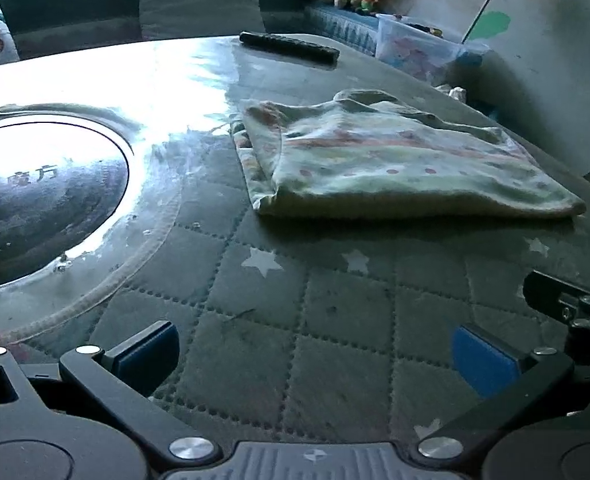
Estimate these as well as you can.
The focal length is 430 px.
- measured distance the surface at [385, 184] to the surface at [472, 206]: 0.078 metres
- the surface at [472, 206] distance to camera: 0.317 metres
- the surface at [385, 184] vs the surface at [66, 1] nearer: the surface at [385, 184]
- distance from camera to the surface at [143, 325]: 0.203 metres
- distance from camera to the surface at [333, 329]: 0.222 metres
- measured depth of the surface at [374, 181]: 0.305 metres
